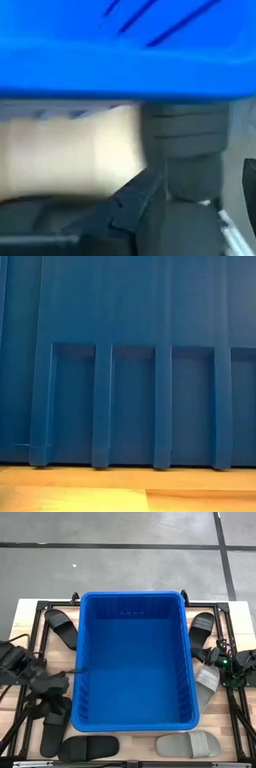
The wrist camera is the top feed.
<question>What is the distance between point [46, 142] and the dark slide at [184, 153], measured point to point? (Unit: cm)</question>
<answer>14.0 centimeters.</answer>
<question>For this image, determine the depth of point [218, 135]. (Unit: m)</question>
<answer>0.328 meters.</answer>
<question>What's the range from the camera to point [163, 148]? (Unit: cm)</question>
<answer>31.9 centimeters.</answer>
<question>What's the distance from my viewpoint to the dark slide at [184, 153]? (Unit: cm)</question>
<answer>31.6 centimeters.</answer>
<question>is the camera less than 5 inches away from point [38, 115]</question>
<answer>Nope.</answer>
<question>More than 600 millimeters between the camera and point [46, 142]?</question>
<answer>Nope.</answer>
